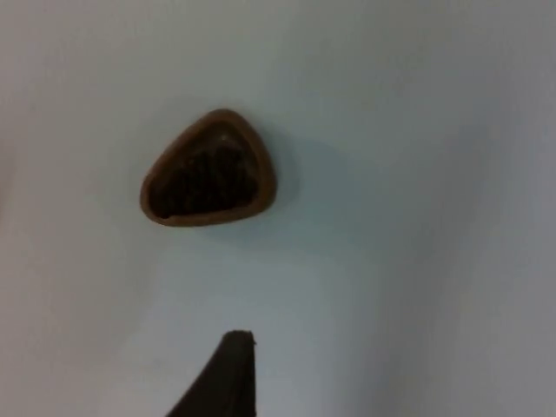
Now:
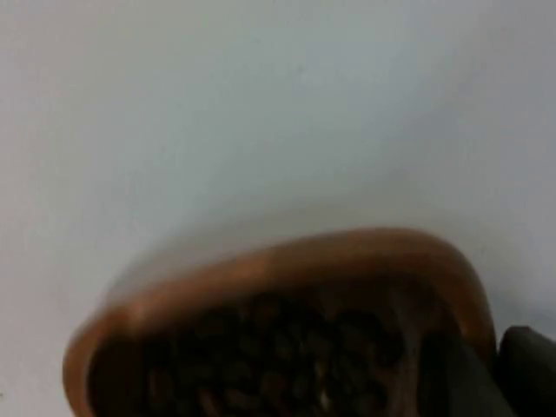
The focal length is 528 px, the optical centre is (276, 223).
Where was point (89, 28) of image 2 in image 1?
[118, 74]
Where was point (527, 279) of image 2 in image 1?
[292, 113]
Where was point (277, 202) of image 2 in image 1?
[196, 112]
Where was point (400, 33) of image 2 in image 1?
[221, 44]
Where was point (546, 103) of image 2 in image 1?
[279, 51]
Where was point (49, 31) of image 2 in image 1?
[105, 79]
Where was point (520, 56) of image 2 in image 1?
[265, 38]
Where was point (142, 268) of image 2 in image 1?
[156, 148]
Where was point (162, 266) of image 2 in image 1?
[163, 146]
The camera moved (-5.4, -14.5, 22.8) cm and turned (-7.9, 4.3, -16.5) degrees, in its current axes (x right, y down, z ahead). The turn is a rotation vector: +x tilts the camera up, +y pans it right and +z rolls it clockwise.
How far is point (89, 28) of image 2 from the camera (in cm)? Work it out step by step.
Same point in image 1: (118, 74)
Lens distortion: small
With the camera's turn undone = (118, 74) rotated by (7.9, -4.3, 16.5) degrees = (128, -61)
Parallax in y = -61 − 28 = -89 px
Pixels from centre = -61 − 223 = -284 px
Depth = (focal length × move down − pixels from centre × move ahead) / parallax = (528 × (-14.5) − (-284) × 22.8) / (-89) = (-7656 − (-6475.2)) / (-89) = -1180.8 / (-89) = 13.3 cm
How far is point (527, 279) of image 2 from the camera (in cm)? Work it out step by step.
Same point in image 1: (292, 113)
Lens distortion: small
With the camera's turn undone = (292, 113) rotated by (7.9, -4.3, 16.5) degrees = (295, 39)
Parallax in y = 39 − 279 = -240 px
Pixels from centre = 39 − 223 = -184 px
Depth = (focal length × move down − pixels from centre × move ahead) / parallax = (528 × (-14.5) − (-184) × 22.8) / (-240) = (-7656 − (-4195.2)) / (-240) = -3460.8 / (-240) = 14.4 cm
